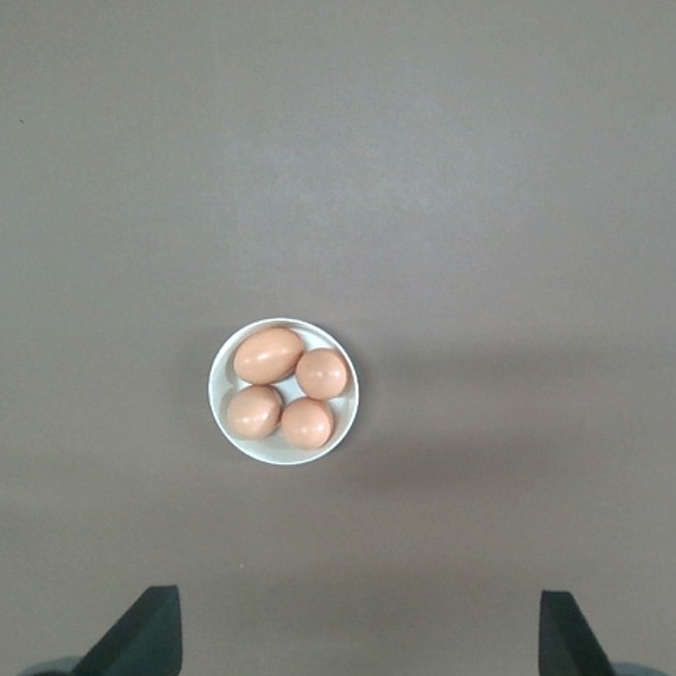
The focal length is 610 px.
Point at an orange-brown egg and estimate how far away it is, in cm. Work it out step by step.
Location: (253, 411)
Edge pixels: (226, 412), (280, 412)
Apparent size = 280 − 226 = 54 px
Actual size ≈ 4.2 cm
Depth = focal length × actual size / apparent size = 610 × 4.2 / 54 = 47.4 cm
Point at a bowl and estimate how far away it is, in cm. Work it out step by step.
Location: (274, 450)
Edge pixels: (209, 391), (357, 391)
Apparent size = 357 − 209 = 148 px
Actual size ≈ 12.0 cm
Depth = focal length × actual size / apparent size = 610 × 12.0 / 148 = 49.5 cm
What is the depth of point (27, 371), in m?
0.525
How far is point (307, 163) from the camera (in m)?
0.492
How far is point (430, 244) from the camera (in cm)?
50.5
